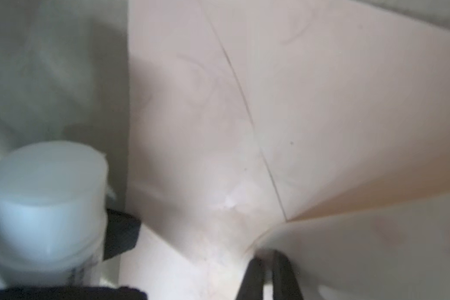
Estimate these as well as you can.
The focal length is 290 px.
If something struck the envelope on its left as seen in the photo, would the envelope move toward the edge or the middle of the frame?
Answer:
the edge
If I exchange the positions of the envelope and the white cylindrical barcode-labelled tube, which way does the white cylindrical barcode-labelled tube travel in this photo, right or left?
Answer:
right
